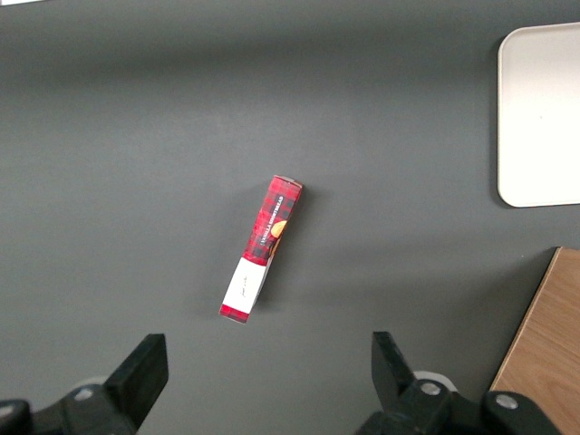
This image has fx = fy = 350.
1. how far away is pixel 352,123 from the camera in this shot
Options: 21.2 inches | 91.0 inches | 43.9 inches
21.2 inches
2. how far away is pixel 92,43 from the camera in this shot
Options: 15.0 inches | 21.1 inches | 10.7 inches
21.1 inches
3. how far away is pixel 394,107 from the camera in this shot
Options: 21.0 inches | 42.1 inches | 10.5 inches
21.0 inches
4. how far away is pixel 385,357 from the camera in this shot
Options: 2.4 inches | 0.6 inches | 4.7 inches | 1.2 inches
4.7 inches
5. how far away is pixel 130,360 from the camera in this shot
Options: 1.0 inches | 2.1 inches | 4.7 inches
4.7 inches
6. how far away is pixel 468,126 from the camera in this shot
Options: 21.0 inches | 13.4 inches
21.0 inches
